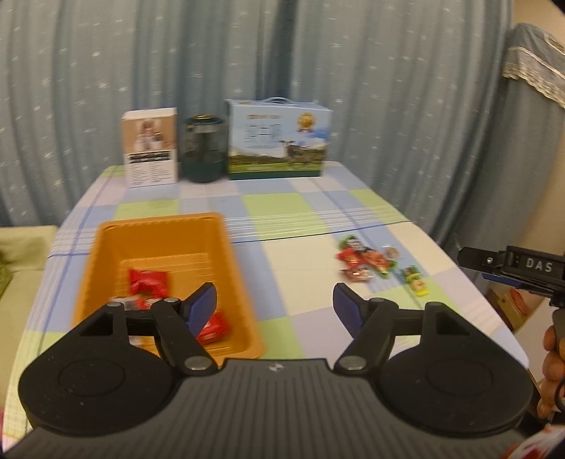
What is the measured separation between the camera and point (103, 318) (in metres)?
0.08

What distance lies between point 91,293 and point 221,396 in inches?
12.67

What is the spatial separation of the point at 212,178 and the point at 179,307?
610 millimetres

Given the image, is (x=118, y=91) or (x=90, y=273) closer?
(x=90, y=273)

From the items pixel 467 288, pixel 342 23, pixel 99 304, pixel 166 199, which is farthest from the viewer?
pixel 342 23

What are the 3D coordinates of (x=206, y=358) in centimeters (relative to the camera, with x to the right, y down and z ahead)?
(-1.8, 3.6, 6.2)

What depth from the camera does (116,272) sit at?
0.37 meters

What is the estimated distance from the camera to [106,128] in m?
0.70

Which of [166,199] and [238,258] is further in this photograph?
[166,199]

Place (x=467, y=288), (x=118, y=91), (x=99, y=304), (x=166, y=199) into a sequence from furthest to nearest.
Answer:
(x=118, y=91) > (x=166, y=199) > (x=467, y=288) > (x=99, y=304)

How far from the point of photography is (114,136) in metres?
0.73

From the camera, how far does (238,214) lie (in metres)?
0.56

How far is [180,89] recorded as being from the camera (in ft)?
2.49

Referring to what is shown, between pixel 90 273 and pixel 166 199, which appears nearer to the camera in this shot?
pixel 90 273

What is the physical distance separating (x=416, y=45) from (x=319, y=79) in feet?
1.67

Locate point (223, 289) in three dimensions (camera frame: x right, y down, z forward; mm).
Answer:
(-72, 92, 354)

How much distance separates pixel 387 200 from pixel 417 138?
365 mm

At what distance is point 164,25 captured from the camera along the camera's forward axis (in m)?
0.57

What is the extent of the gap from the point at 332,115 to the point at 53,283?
3.123ft

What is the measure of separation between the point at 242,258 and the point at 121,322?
37.9 cm

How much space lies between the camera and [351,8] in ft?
2.19

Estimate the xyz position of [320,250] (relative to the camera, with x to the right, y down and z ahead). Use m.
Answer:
(0.083, 0.052, 0.491)

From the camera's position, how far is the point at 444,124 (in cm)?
101.5
